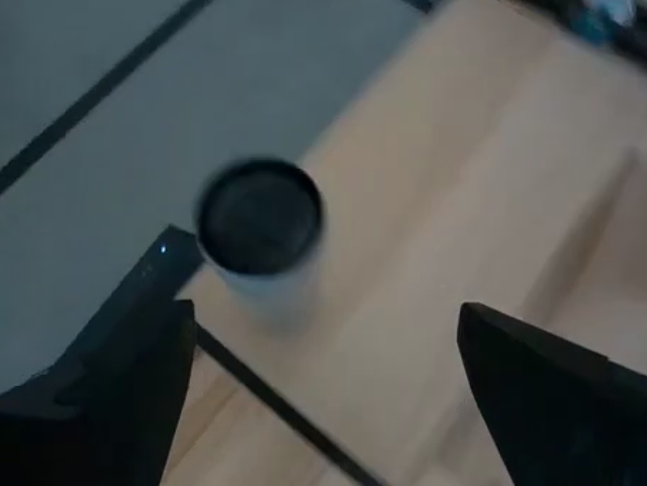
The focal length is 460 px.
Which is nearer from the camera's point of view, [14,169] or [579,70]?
[579,70]

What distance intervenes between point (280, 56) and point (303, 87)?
0.505ft

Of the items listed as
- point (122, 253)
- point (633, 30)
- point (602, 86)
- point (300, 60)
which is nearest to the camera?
point (602, 86)

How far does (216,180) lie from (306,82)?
145.9cm

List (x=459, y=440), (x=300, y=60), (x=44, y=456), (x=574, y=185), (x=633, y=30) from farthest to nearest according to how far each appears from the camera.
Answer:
(x=300, y=60) > (x=633, y=30) > (x=459, y=440) > (x=574, y=185) > (x=44, y=456)

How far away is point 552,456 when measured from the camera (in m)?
0.077

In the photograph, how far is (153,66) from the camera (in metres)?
1.570

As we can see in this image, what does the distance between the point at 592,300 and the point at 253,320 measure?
0.371m

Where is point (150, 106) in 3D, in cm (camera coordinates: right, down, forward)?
(-58.0, -45.6, 151.7)

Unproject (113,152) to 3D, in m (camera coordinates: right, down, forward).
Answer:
(-0.681, -0.293, 1.459)

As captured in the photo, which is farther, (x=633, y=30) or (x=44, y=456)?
(x=633, y=30)

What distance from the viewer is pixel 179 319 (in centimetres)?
9.1

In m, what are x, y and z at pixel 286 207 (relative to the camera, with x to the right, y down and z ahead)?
(-0.016, -0.015, 0.194)

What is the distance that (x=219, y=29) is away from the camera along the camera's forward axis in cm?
162.9

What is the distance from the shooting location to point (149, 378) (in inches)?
2.99

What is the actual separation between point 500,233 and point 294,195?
0.718ft

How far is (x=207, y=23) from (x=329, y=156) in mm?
1509

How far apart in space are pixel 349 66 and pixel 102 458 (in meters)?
1.654

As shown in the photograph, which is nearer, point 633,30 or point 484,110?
point 484,110

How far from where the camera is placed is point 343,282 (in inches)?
13.44

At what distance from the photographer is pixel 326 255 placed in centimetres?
34.8

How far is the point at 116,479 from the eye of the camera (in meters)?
0.066

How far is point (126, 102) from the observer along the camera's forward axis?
59.84 inches
